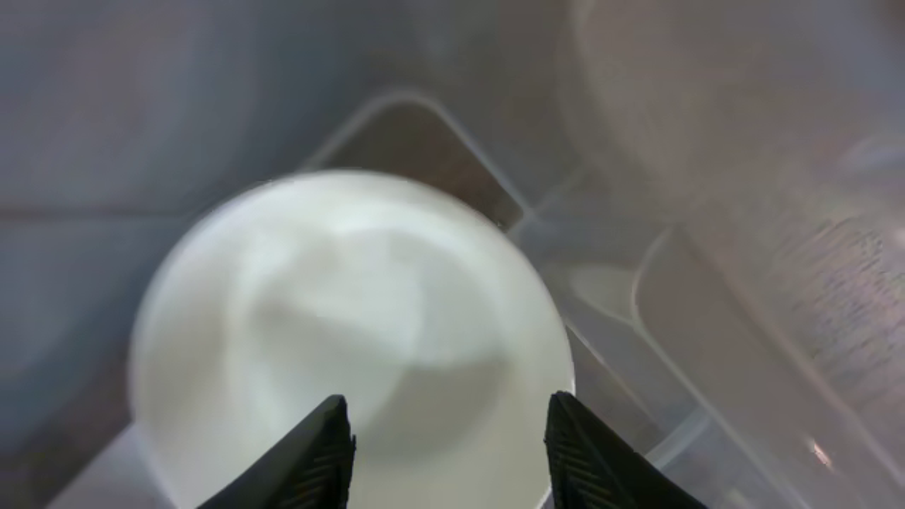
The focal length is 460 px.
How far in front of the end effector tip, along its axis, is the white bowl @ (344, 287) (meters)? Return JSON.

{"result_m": 0.072}

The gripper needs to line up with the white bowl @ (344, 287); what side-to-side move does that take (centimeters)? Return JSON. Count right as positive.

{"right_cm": -3.9}

